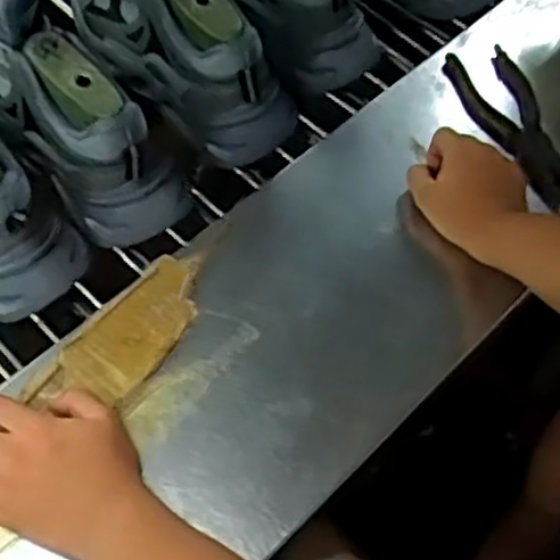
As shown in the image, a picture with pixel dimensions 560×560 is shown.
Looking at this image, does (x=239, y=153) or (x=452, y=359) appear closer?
(x=452, y=359)

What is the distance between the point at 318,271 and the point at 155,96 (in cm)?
27.7

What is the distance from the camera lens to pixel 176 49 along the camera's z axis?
72.6 centimetres

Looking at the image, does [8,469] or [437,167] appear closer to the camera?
[8,469]

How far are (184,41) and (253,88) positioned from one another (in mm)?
71

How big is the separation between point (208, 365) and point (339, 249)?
151 mm

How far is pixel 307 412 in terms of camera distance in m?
0.612

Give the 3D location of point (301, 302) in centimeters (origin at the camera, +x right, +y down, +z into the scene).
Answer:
(1.8, 1.8, 65.9)

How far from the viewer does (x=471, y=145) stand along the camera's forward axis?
0.729m

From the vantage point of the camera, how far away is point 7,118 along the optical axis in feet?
2.433

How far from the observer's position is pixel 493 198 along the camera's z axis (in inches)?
26.68

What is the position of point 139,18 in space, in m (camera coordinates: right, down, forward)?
(-0.131, -0.244, 0.764)

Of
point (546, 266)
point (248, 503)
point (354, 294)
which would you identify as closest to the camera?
point (546, 266)

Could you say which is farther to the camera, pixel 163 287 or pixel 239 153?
pixel 239 153

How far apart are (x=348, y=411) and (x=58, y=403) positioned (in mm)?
218

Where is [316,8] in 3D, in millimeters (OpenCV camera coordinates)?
(36, -259, 770)

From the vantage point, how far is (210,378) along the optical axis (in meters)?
0.634

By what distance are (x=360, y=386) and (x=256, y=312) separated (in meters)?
0.107

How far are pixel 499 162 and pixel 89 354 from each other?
39.7 centimetres

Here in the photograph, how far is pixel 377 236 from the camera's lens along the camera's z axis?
711 mm

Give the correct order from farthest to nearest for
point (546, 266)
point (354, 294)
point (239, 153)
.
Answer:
1. point (239, 153)
2. point (354, 294)
3. point (546, 266)

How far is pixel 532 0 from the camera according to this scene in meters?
0.878

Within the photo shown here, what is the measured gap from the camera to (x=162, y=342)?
2.128 feet
